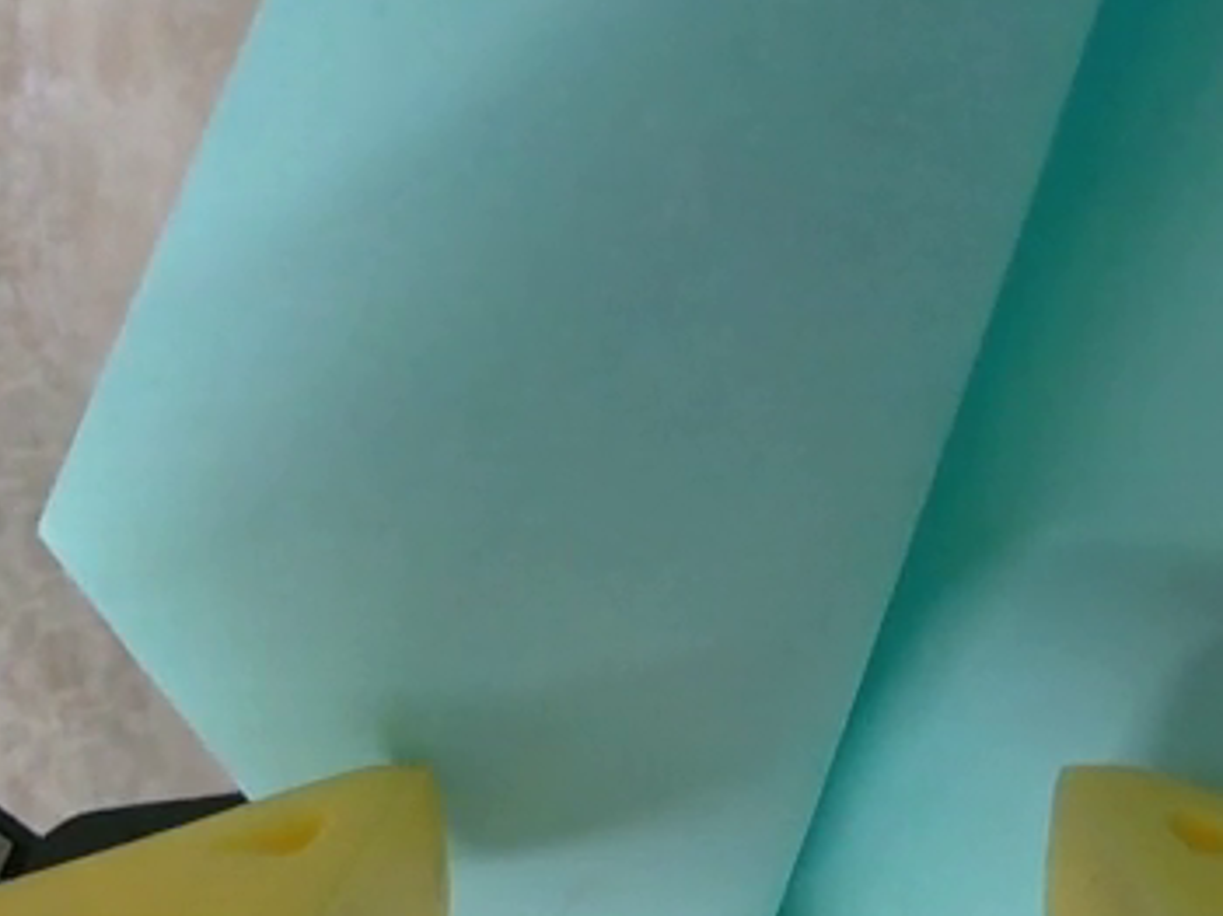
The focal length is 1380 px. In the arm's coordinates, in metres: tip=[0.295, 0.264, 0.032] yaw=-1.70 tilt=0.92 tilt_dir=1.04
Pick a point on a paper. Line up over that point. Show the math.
Paper: pixel (518, 417)
Going straight down, the gripper lands at: (975, 735)
Gap right in the picture: about -0.010 m
Gap up in the picture: about 0.029 m
Picture right, in the arm's axes = (cos(yaw), sin(yaw)) = (cos(-1.70), sin(-1.70)) = (-0.129, -0.992)
Picture up, in the arm's axes = (-sin(yaw), cos(yaw)) = (0.992, -0.129)
Move = gap right * picture right + gap up * picture up = -0.010 * (-0.129, -0.992) + 0.029 * (0.992, -0.129) = (0.030, 0.006) m
New position = tip + move = (0.295, 0.264) + (0.030, 0.006) = (0.325, 0.270) m
Length of the move = sqrt(0.030^2 + 0.006^2) = 0.031 m
Already lined up (within 0.02 m)? 0.031 >= 0.02, so no
